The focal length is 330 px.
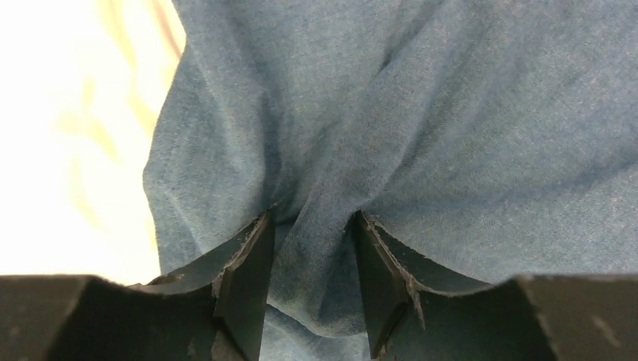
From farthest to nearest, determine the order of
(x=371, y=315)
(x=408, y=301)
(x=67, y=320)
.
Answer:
(x=371, y=315), (x=408, y=301), (x=67, y=320)

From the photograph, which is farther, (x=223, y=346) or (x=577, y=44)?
(x=577, y=44)

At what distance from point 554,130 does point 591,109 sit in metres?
0.015

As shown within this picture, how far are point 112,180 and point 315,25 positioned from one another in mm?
99

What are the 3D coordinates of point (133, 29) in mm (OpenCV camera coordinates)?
(-70, -58, 123)

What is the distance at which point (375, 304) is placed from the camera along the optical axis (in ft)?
0.317

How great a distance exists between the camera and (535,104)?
0.122 meters

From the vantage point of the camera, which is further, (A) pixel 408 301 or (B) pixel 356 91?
(B) pixel 356 91

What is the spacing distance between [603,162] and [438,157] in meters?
0.064

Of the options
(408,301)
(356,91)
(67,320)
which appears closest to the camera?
(67,320)

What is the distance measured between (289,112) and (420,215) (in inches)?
2.71

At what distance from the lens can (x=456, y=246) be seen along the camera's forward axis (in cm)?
13.6

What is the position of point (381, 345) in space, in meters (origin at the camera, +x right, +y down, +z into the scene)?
(0.018, 0.045, 0.089)

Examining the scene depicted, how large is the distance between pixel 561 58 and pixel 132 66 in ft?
0.527

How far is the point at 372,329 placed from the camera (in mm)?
103

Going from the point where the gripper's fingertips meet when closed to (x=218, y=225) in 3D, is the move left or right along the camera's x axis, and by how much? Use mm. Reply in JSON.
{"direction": "left", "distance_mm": 39}

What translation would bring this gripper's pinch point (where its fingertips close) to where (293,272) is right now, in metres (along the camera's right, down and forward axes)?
(-0.008, 0.021, -0.013)

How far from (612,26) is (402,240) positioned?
0.108 m

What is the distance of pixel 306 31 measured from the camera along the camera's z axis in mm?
119

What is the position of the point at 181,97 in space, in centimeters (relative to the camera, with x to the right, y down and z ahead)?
(-5.2, -3.2, 12.4)

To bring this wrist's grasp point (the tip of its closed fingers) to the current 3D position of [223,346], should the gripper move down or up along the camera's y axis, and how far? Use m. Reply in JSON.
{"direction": "down", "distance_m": 0.019}

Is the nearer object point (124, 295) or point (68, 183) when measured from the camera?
point (124, 295)

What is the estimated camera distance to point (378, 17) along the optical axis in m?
0.116

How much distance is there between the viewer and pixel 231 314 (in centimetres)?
7.4

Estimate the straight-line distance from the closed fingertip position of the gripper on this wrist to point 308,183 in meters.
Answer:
0.022

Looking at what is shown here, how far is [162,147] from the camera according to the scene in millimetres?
125

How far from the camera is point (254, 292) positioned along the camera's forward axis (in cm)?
10.0
